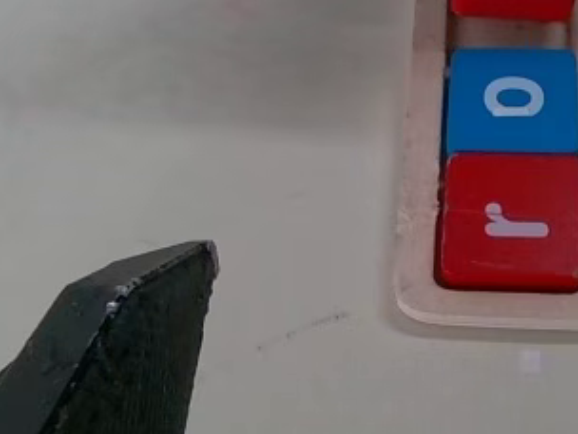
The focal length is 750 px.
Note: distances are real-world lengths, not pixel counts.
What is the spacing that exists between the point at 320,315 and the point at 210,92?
0.072m

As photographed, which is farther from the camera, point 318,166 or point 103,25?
point 103,25

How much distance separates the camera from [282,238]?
0.176m

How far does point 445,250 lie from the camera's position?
0.155 m

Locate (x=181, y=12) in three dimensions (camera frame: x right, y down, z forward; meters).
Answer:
(-0.030, -0.058, 0.218)

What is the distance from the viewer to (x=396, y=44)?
7.78 inches

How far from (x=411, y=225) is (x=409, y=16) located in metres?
0.068

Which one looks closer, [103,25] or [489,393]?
[489,393]

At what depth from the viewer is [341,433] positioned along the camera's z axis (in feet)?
0.492

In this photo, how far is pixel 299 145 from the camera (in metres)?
0.188

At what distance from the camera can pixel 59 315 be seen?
0.249 feet

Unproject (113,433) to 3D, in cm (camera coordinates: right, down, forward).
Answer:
(-1.6, 2.0, 7.3)

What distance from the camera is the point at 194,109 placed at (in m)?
0.201

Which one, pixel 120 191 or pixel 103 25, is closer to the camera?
pixel 120 191

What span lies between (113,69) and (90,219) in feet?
0.155

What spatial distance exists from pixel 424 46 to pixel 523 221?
57 millimetres

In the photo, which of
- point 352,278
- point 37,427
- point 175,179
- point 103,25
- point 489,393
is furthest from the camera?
point 103,25

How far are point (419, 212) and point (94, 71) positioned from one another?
0.103 meters

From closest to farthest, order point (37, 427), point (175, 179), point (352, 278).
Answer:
point (37, 427)
point (352, 278)
point (175, 179)

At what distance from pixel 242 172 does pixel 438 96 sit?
0.169 ft

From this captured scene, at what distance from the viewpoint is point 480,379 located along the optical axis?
149mm

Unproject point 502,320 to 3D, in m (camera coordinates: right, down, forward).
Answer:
(0.044, 0.022, 0.150)

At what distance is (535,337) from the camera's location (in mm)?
150
